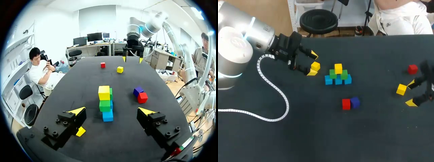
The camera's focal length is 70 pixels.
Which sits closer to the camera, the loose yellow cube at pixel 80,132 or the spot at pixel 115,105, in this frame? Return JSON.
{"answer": "loose yellow cube at pixel 80,132"}
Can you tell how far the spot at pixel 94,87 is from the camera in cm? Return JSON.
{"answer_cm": 33.5}
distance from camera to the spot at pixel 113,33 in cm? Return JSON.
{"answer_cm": 244.0}
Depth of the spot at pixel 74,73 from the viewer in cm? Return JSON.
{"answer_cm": 45.6}
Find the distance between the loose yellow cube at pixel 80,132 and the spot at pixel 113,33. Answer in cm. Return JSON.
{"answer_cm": 315.7}
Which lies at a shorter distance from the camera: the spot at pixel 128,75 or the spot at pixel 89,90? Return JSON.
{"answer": "spot at pixel 89,90"}
